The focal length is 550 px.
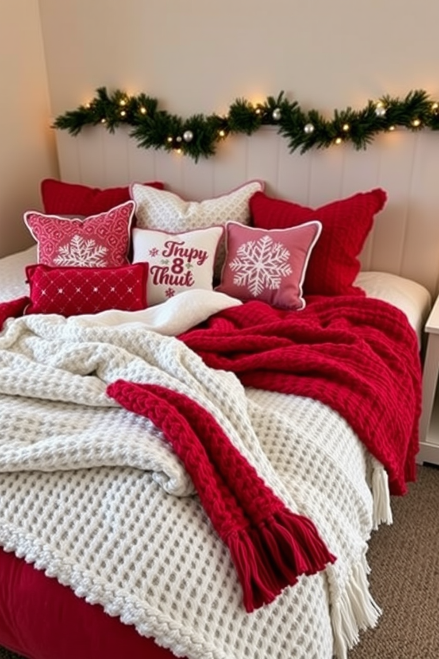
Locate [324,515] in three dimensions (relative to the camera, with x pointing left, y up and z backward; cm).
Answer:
(-20, -35, -103)

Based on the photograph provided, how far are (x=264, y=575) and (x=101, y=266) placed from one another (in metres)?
1.28

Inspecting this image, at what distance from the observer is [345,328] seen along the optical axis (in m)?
1.55

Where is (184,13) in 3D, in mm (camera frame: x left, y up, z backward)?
(135, 1230, -2145)

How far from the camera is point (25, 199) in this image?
257 centimetres

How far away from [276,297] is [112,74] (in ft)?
4.25

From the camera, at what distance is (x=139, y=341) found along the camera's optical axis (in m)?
1.31

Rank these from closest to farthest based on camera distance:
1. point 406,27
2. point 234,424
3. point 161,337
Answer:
1. point 234,424
2. point 161,337
3. point 406,27

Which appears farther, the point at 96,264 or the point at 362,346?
the point at 96,264

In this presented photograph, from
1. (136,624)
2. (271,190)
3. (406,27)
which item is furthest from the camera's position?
(271,190)

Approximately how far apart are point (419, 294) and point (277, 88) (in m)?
0.95

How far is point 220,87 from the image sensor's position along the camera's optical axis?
2191mm

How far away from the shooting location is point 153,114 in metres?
2.28

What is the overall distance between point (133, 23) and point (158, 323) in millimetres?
1433

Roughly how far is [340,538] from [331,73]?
1.66 metres

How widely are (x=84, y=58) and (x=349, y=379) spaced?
1881 millimetres

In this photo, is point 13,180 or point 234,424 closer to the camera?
point 234,424

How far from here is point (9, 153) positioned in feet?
7.97

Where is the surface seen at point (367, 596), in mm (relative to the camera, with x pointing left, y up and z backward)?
(-298, -537, -1107)

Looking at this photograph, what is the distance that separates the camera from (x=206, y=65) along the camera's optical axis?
86.0 inches

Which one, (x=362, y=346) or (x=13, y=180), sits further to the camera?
(x=13, y=180)

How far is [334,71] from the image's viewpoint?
2008 millimetres

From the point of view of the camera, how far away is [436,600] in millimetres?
1456
